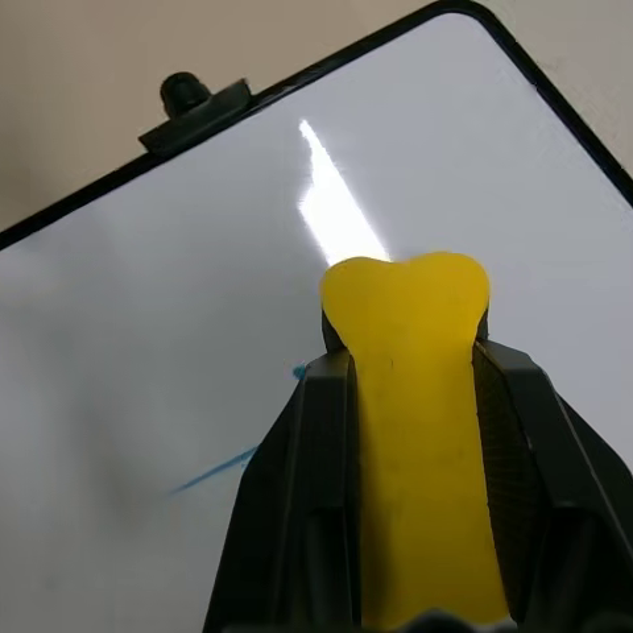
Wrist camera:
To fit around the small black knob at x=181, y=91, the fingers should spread 0.5 in.
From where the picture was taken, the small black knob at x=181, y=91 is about 5.5 in away.
